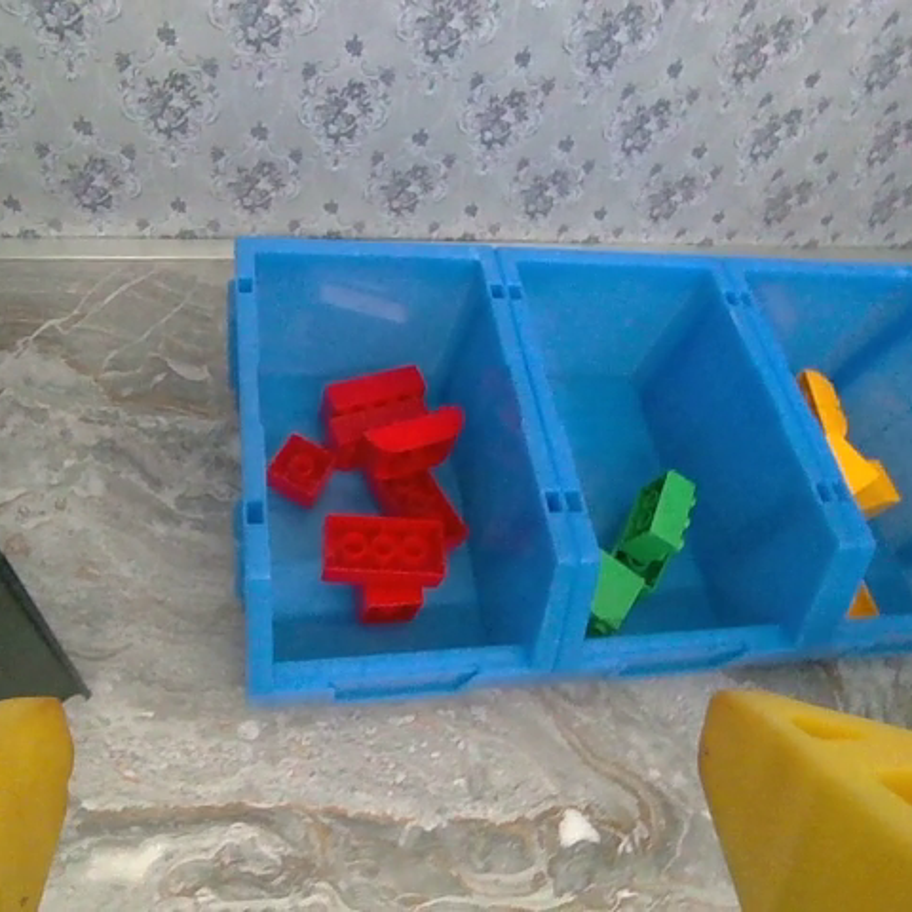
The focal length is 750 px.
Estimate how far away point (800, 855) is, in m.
0.073
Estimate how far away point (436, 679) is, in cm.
37.2
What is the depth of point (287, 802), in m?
0.375
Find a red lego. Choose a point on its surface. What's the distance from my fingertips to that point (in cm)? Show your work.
Where the fingertips would meet: at (382, 737), depth: about 9.3 cm
Red lego: at (301, 466), depth: about 45.0 cm
Ahead = object depth - fingertip depth = 45.0 - 9.3 = 35.7 cm
Right of the fingertips: about -4.4 cm
Down from the fingertips: about -2.9 cm
Total distance = sqrt(ahead^2 + right^2 + down^2) = sqrt(35.7^2 + (-4.4)^2 + (-2.9)^2) = 36.1 cm
